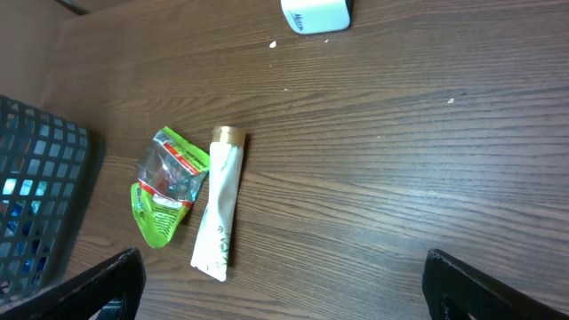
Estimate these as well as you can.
Which is closer to the gripper's fingertips, the green packet located at (174, 161) or the white tube located at (210, 254)?
a. the white tube
b. the green packet
=> a
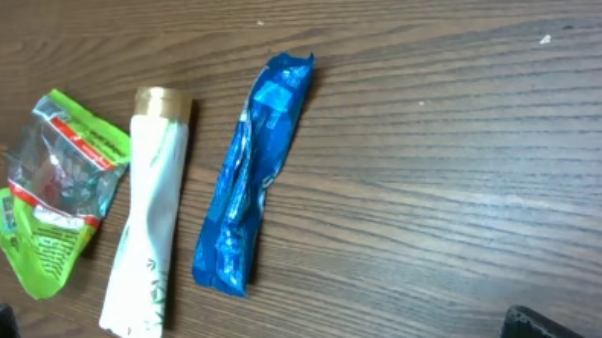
Which is closer to the gripper's fingertips, the green packet located at (69, 156) or the white tube located at (133, 311)?
a. the white tube
b. the green packet
=> a
